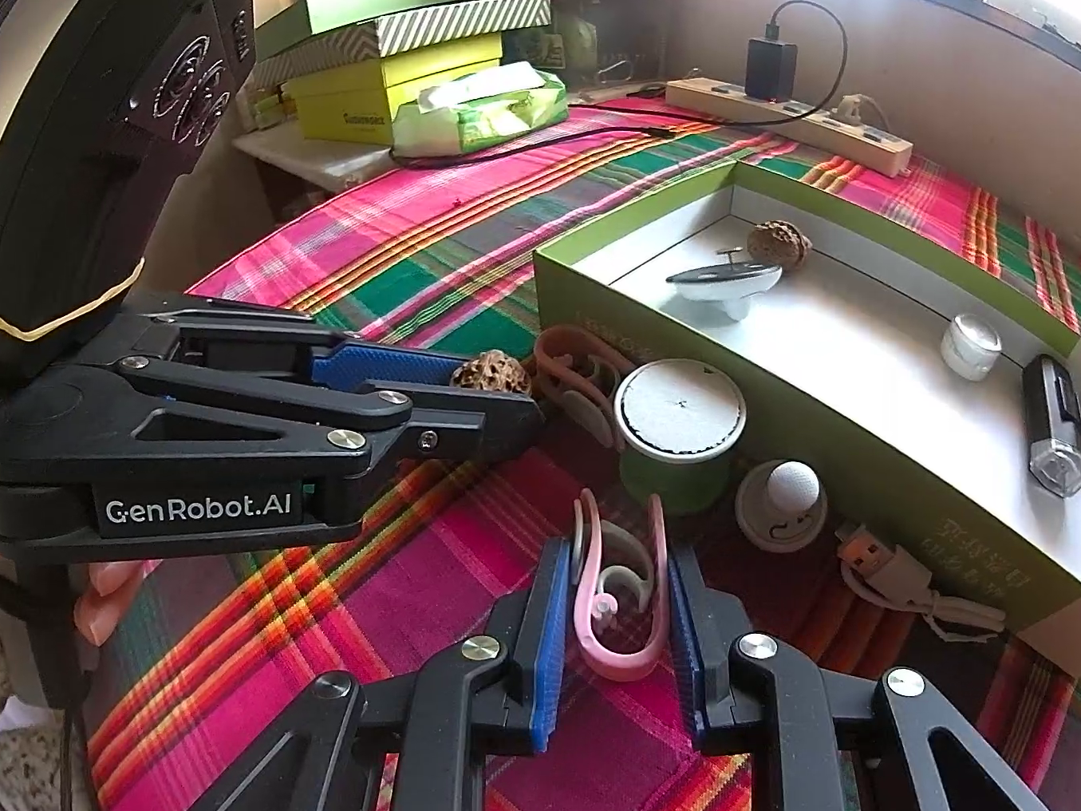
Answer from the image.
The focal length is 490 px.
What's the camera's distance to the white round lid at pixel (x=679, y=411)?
12 centimetres.
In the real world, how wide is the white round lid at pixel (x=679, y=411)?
3 centimetres.
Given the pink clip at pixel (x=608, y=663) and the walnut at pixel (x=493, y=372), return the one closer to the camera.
The pink clip.
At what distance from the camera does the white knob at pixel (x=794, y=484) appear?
11 centimetres.
